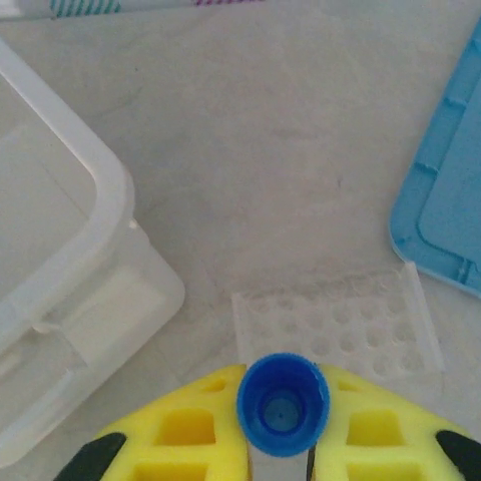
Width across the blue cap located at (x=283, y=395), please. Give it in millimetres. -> around 16 mm
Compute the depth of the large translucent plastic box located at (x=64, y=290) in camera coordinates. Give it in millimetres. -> around 155 mm
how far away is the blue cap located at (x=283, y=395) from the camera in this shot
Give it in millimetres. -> around 77 mm
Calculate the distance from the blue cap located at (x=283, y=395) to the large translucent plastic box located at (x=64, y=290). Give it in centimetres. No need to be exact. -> around 12 cm
